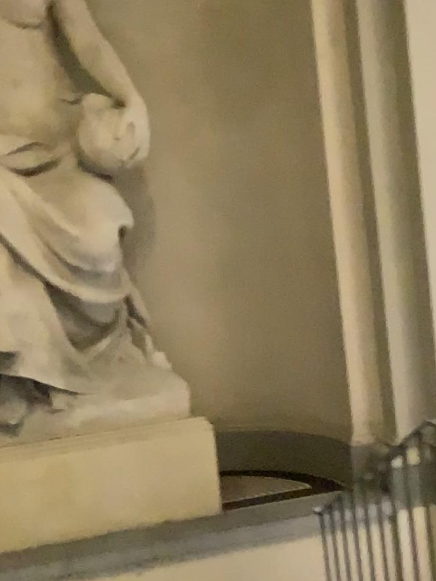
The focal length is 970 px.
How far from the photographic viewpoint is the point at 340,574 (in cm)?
305

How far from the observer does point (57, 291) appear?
188 inches

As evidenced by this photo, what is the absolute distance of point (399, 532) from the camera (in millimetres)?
2434

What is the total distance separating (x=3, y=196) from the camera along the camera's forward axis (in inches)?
180

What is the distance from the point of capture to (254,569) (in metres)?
4.80

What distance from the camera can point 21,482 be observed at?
4.71 m

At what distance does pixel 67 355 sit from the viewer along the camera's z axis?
4853 mm

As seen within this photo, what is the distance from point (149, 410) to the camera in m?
4.94
